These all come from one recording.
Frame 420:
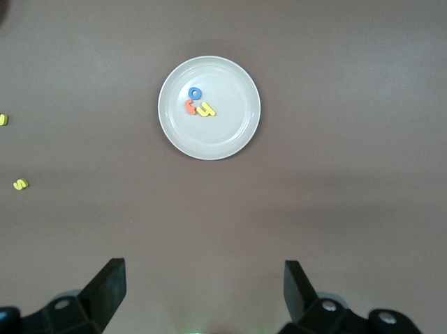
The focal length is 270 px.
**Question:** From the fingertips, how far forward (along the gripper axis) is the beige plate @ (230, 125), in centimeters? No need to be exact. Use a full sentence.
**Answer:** Projected onto the approach axis, the distance from the fingertips to the beige plate @ (230, 125) comes to 40 centimeters.

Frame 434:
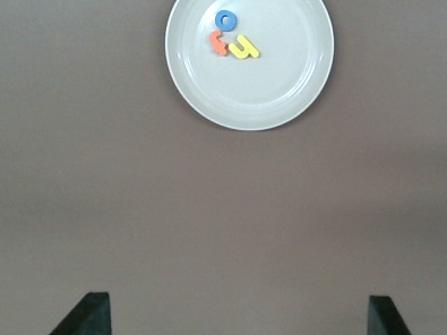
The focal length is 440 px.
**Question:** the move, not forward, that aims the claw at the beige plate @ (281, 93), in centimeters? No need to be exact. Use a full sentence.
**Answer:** To face the beige plate @ (281, 93) head-on, the hand should translate 3 centimeters to the right and 8 centimeters up.

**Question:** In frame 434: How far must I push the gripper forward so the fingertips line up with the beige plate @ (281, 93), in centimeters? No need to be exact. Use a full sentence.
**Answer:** For the fingertips to be even with the beige plate @ (281, 93), the arm must advance 39 centimeters.

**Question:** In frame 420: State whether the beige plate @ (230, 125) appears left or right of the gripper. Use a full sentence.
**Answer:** To line up with the beige plate @ (230, 125), the gripper must shift right.

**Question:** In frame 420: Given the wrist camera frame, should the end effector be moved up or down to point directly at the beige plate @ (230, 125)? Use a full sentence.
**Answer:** For the fingers to point right at the beige plate @ (230, 125), the wrist-cam view says move up.

